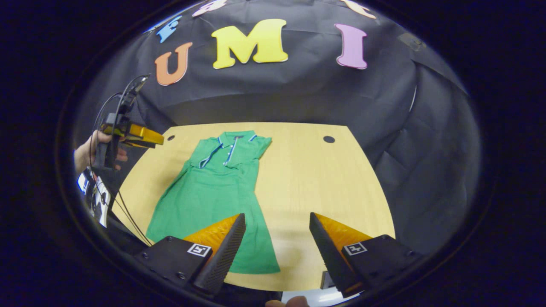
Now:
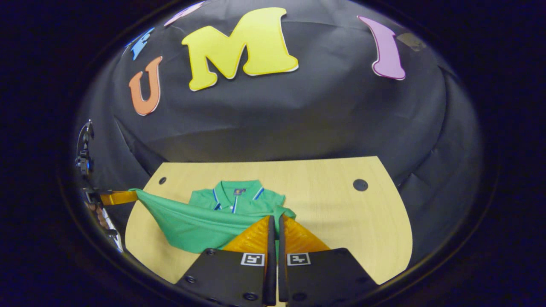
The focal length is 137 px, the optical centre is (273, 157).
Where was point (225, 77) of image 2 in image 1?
[240, 62]
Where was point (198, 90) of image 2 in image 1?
[219, 68]
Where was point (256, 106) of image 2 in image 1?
[258, 81]
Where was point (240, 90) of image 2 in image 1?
[249, 70]
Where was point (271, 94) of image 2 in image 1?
[268, 74]
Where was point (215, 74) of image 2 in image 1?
[233, 59]
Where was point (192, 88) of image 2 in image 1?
[215, 67]
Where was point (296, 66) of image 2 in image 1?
[286, 58]
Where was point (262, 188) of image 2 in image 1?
[256, 135]
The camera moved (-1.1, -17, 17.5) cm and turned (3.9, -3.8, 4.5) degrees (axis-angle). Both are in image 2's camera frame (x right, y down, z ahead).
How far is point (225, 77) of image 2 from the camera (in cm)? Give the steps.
Match in image 1: (240, 62)
Lens distortion: too large to triangulate
Depth ≈ 31.5 cm
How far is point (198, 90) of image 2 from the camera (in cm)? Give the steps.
Match in image 1: (219, 68)
Lens distortion: too large to triangulate
Depth ≈ 34.2 cm
